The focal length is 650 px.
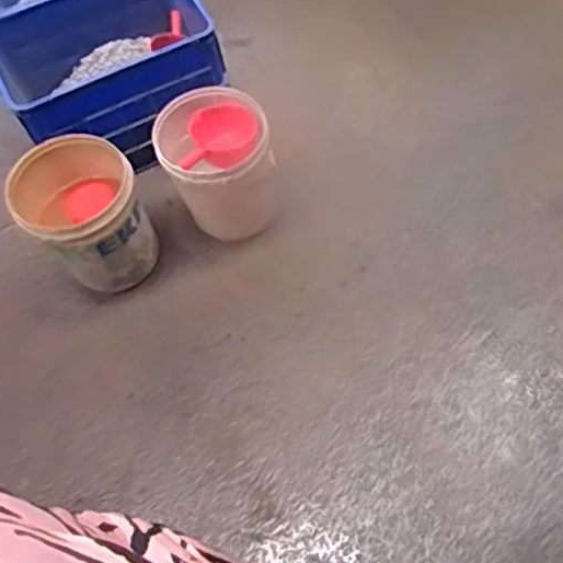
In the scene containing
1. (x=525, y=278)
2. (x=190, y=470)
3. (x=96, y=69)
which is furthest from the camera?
(x=96, y=69)

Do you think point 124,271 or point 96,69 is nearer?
point 124,271

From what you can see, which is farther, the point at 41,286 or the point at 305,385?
the point at 41,286

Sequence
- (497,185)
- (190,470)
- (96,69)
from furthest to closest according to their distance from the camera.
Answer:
(96,69) → (497,185) → (190,470)

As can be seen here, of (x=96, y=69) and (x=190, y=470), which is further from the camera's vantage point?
(x=96, y=69)

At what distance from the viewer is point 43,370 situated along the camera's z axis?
75.56 inches

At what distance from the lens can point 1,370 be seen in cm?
194.2

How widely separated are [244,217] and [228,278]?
214 mm

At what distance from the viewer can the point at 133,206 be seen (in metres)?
1.801

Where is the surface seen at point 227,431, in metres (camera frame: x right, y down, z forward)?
(-0.138, 0.393, 1.711)

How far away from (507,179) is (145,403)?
4.325ft

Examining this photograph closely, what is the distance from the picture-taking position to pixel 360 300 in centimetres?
188.2

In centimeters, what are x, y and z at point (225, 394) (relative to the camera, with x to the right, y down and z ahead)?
(-14.7, 30.7, 176.6)

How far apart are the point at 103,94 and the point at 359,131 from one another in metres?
0.811

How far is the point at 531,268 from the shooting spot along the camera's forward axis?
6.165ft

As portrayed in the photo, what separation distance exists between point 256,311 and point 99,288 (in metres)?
0.443

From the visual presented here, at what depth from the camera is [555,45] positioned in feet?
7.597

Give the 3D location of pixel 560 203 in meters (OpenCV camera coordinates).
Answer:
(0.896, -0.253, 2.000)

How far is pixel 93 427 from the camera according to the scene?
177.4 centimetres

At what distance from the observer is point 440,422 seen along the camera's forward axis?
1623 mm

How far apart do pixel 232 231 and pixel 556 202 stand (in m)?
1.033

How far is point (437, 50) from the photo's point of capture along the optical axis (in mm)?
2355

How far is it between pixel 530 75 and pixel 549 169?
411mm
